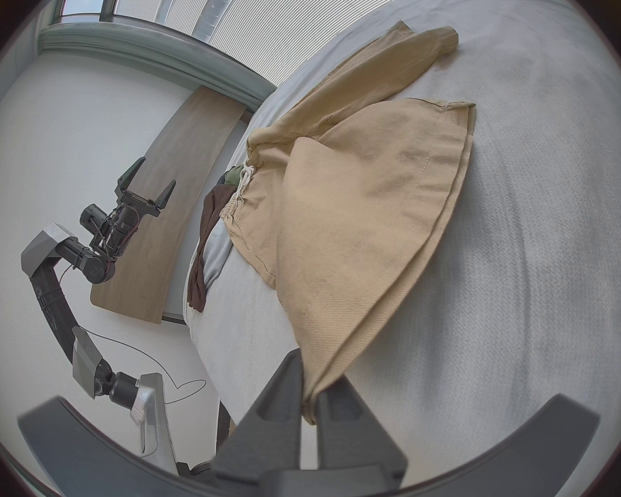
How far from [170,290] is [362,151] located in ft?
3.43

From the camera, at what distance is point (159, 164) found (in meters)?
0.76

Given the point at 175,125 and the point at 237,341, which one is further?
the point at 175,125

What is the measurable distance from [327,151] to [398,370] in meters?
0.19

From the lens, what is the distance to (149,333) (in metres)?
0.66

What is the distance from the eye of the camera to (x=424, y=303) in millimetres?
92

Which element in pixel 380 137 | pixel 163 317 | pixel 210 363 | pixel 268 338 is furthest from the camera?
pixel 163 317

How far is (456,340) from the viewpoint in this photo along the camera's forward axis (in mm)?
71

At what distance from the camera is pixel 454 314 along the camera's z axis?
0.254ft

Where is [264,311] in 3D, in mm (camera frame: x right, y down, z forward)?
(-58, 79, 217)

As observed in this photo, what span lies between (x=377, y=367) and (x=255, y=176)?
0.40 meters

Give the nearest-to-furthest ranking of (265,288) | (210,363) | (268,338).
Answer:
(268,338) → (265,288) → (210,363)

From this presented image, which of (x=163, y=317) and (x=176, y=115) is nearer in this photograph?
(x=163, y=317)

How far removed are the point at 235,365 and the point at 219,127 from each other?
1323mm

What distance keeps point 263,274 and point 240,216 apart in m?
0.19

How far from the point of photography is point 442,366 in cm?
7.1

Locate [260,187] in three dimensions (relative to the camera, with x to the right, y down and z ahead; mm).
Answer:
(-104, -126, 360)

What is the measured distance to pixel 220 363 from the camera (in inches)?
10.84

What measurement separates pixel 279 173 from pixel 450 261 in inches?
10.85

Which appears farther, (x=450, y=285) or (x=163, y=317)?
(x=163, y=317)

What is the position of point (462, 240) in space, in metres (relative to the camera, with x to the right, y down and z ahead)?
(0.087, -0.006, 0.086)

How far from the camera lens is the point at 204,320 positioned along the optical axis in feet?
1.37

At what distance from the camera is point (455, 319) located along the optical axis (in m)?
0.08
